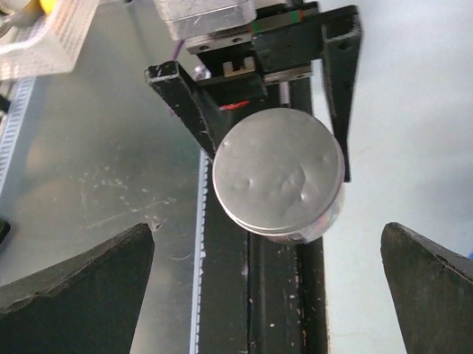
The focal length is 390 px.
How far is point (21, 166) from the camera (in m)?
0.623
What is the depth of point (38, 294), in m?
0.083
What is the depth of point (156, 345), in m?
0.453
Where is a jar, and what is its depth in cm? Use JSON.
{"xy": [278, 170], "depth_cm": 24.2}
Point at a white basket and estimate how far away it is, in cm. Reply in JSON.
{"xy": [8, 13], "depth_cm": 75.8}
